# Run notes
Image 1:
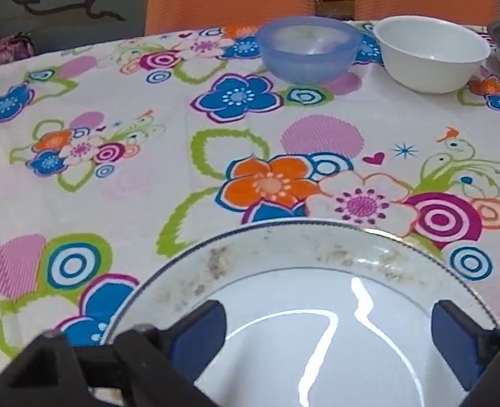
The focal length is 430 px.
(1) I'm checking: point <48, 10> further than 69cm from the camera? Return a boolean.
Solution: True
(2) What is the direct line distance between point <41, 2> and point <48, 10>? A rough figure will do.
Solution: 5cm
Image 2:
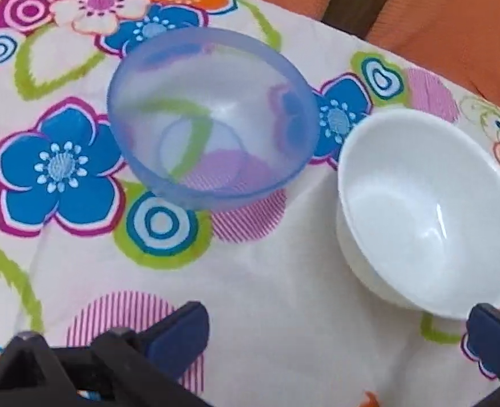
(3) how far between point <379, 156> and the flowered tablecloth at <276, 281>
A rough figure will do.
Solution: 9cm
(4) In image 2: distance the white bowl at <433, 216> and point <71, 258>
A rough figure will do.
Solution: 21cm
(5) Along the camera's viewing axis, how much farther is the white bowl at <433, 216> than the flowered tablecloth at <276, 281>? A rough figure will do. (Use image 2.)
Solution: 4cm
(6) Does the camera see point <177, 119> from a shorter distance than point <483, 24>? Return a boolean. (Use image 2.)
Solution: True
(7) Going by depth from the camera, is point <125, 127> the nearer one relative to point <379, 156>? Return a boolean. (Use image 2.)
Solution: True
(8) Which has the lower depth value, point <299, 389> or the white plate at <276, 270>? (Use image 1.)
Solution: Point <299, 389>
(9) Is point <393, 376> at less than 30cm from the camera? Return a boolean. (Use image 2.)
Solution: True
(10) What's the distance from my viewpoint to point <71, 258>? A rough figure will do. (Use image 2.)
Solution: 19cm
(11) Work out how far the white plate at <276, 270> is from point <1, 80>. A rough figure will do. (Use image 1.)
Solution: 50cm
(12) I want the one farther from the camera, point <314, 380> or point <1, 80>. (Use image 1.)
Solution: Point <1, 80>
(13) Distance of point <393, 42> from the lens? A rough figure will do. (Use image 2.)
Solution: 68cm
